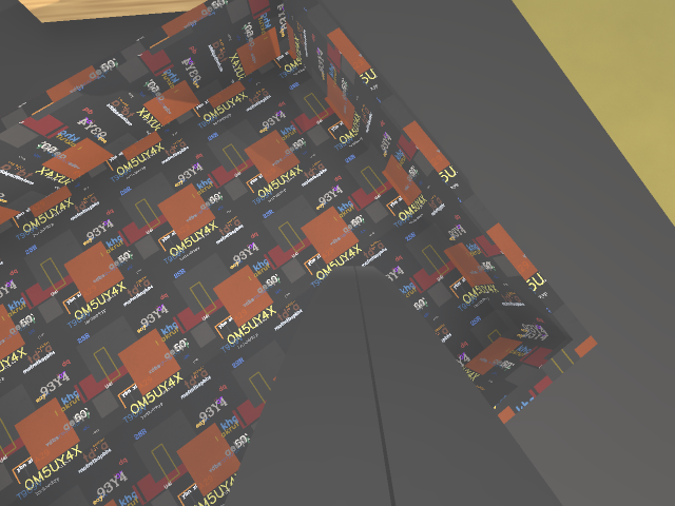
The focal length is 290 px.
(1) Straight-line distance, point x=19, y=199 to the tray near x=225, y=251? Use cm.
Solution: 11.5 cm
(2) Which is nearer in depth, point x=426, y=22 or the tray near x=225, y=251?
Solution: the tray near x=225, y=251
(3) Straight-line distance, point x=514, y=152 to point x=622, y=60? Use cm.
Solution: 11.0 cm
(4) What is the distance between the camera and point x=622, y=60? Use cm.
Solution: 20.3 cm
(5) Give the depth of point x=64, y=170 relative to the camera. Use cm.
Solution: 16.5 cm
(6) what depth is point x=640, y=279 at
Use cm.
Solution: 17.7 cm
